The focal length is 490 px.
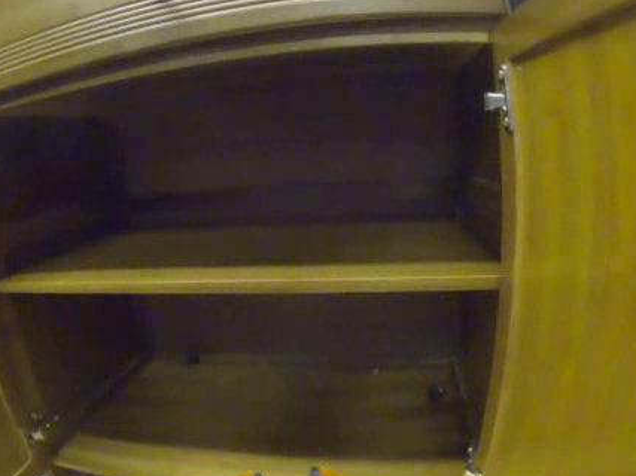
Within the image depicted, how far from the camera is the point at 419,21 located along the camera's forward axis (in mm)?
318

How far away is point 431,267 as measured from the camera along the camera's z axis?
41.1 cm

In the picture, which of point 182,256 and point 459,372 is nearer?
point 182,256

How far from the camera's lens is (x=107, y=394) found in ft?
2.166

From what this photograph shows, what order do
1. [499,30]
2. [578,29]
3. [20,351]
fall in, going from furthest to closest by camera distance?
[20,351], [499,30], [578,29]

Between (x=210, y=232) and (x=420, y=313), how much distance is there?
35.7 cm

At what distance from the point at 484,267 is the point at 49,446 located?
573mm

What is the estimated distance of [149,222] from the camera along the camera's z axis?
690mm

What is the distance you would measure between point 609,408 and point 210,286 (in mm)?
330

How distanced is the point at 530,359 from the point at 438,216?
0.338 metres

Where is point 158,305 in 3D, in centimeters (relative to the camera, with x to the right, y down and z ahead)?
(-27.9, 13.3, 79.2)

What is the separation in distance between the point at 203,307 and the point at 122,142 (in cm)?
33.9

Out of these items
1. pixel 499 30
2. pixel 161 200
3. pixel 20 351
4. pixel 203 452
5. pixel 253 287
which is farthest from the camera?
pixel 161 200

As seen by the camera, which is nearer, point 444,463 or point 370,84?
point 444,463

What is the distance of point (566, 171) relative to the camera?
9.47 inches

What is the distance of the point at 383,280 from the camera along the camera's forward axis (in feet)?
1.271

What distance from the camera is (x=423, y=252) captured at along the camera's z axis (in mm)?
456

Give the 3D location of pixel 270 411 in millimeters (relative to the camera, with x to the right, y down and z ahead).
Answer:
(-66, 283, 642)

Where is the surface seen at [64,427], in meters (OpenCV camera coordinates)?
(-0.342, 0.290, 0.533)

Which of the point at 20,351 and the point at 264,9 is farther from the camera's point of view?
the point at 20,351

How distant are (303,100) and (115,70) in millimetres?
301

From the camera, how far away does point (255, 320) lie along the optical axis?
0.775m

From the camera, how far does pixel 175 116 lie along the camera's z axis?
2.119 feet
